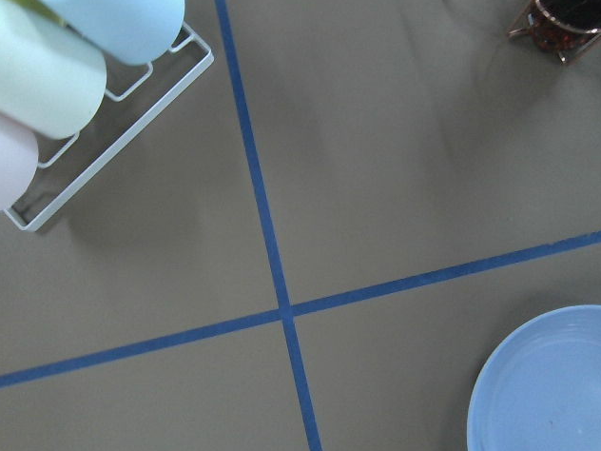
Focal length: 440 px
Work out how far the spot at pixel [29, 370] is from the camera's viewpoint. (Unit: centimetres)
Depth: 37.6 centimetres.
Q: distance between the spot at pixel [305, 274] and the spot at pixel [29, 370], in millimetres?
approx 250 millimetres
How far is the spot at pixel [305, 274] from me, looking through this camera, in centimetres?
About 38.0 centimetres.
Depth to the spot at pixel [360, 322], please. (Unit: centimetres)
Its depth is about 37.3 centimetres.
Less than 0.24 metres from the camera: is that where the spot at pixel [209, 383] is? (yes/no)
no
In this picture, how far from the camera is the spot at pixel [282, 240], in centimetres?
I'd say 38.5 centimetres.
